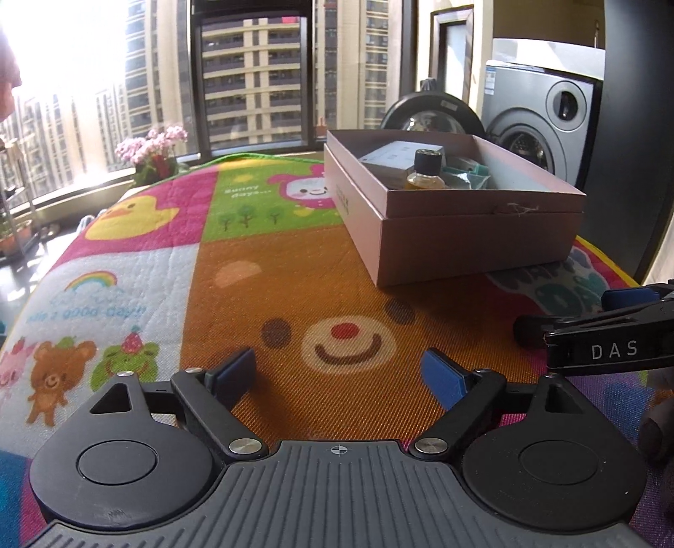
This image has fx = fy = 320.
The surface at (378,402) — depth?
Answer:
13.8 centimetres.
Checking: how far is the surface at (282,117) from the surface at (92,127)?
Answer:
132.5 centimetres.
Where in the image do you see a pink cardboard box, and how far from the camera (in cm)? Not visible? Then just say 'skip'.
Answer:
(476,245), 19.9 centimetres
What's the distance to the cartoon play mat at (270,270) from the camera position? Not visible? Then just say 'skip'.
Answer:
22.1 centimetres.
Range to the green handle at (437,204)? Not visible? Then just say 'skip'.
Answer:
skip
